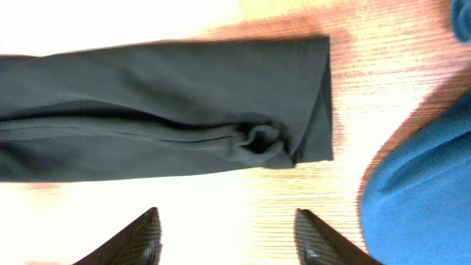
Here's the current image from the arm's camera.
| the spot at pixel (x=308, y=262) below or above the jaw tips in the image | below |
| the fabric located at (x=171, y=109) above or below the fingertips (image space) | above |
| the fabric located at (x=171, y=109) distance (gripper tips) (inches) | 6 |
